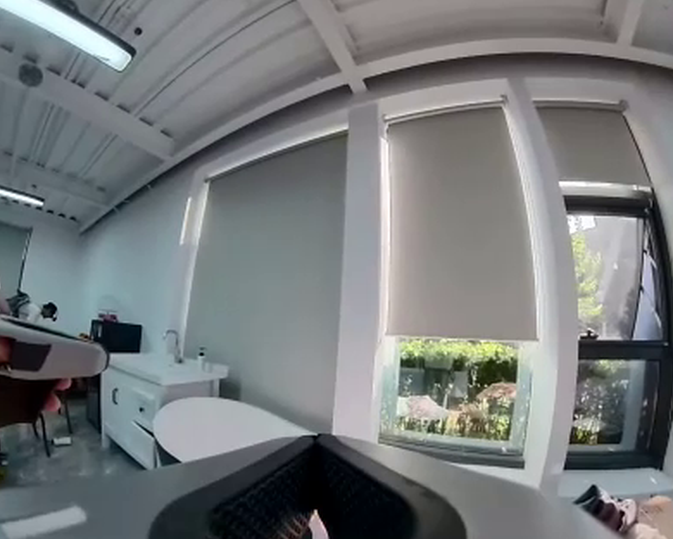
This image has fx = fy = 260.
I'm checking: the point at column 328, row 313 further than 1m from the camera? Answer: Yes.
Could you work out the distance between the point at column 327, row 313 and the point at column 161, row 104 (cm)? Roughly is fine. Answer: Approx. 220cm.
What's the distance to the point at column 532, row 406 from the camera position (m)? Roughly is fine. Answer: Approx. 1.02m.
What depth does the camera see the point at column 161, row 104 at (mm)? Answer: Approx. 1764mm.
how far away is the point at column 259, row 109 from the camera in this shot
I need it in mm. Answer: Approx. 1755mm.
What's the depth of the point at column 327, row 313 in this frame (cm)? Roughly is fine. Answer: Approx. 151cm.
